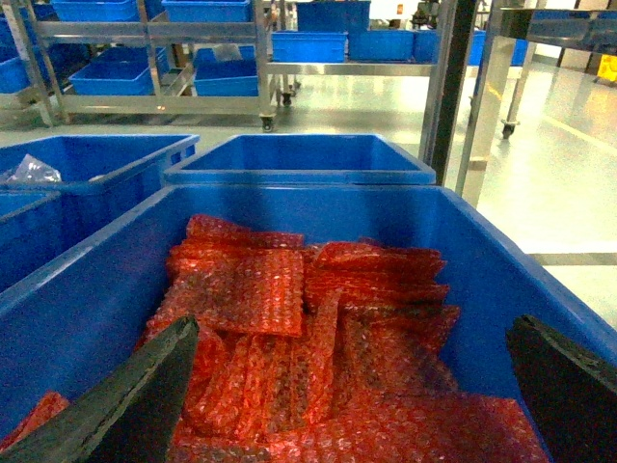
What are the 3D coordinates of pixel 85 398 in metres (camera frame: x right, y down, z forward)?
(-0.041, 0.029, 0.069)

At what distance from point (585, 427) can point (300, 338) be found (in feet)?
0.90

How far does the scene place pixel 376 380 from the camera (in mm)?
305

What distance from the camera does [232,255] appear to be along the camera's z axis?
428 mm

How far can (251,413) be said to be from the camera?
25.2 centimetres

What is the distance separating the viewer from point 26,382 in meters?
0.23

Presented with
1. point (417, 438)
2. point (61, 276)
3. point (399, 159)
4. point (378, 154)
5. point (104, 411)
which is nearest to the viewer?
point (104, 411)

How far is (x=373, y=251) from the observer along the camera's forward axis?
40.4 cm

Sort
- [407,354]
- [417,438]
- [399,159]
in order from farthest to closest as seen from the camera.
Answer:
[399,159] → [407,354] → [417,438]

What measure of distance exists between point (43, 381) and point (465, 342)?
1.081 feet

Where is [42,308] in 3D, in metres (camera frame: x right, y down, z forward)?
(-0.172, 0.043, 0.244)

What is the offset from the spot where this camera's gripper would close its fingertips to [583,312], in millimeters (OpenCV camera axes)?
(143, 18, 116)

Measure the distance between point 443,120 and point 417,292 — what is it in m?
0.46

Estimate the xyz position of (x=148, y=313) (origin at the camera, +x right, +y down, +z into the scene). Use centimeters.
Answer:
(-16.2, 7.3, 37.8)

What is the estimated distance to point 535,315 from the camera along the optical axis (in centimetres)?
24.8

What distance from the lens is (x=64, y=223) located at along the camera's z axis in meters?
0.47

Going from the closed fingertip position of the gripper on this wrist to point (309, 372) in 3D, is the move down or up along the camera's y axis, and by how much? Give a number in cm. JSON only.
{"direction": "down", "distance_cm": 7.4}

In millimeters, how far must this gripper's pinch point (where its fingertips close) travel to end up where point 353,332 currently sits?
268

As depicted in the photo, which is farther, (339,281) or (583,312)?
(339,281)

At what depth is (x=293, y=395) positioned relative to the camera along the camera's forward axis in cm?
27.0

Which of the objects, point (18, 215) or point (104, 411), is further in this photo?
point (18, 215)

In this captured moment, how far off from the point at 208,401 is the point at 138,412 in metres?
0.20

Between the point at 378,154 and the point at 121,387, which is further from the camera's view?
the point at 378,154

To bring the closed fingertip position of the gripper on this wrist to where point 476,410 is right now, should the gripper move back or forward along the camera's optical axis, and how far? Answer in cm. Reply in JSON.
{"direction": "forward", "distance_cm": 14.0}

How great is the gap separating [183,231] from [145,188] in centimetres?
21.5

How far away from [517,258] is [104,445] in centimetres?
28.9

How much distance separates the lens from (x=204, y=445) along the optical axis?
0.22m
